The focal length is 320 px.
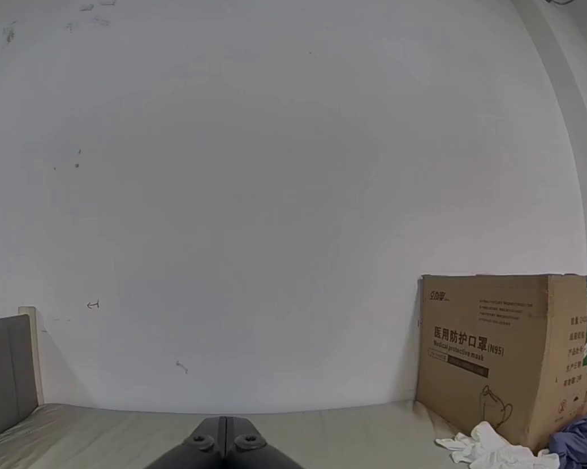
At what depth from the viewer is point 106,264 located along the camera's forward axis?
3.306ft

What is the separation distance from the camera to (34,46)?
1.064 metres

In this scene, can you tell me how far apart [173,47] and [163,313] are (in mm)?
1110

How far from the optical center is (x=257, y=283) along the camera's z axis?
1104mm

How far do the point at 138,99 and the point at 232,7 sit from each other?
2.122 feet

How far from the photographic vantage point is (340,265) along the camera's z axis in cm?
117.3

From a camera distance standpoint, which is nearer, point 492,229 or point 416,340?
point 416,340

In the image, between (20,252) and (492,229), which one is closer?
(20,252)

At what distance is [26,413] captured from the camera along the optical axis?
0.707 m

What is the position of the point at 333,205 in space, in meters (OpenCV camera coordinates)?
(0.150, -0.109, 1.199)

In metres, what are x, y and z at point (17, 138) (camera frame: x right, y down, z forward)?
(-1.144, -0.476, 0.993)

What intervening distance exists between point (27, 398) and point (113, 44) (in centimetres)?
151.8

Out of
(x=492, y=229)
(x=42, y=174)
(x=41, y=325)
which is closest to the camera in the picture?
(x=41, y=325)

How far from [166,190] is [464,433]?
1.322 metres

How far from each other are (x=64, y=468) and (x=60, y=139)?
119.4 centimetres

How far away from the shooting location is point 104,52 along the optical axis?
3.688 feet

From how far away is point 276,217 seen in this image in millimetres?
1151

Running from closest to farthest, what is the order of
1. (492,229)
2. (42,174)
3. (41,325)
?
(41,325) → (42,174) → (492,229)

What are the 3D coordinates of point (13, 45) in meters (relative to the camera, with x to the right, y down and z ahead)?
(-1.340, -1.079, 1.041)

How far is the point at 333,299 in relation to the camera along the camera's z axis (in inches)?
45.29

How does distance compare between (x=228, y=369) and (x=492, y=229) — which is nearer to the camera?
(x=228, y=369)

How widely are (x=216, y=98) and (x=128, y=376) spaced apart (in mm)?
1115

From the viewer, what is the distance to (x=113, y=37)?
1.143m
